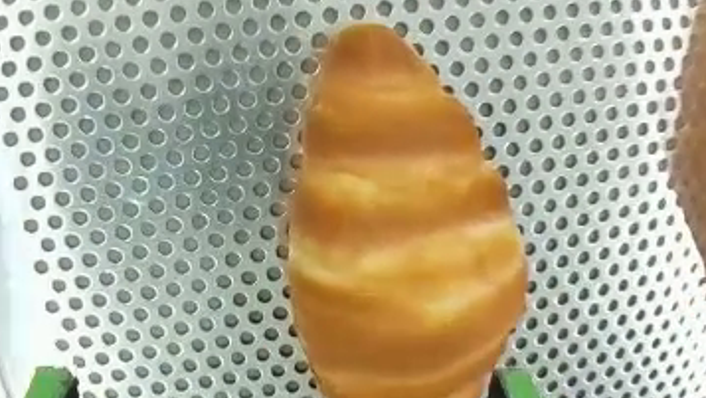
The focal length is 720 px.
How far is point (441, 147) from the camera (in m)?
0.180
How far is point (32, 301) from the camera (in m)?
0.220
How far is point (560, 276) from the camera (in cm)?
23.2
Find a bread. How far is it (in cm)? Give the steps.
Pixel: (404, 240)
Endpoints: (289, 282), (512, 222)
Size in the image = √((512 − 289)² + (282 − 222)²) = 231 px
Actual size ≈ 6.2 cm
Distance = focal length × actual size / size in the image = 720 × 6.2 / 231 = 19.3 cm
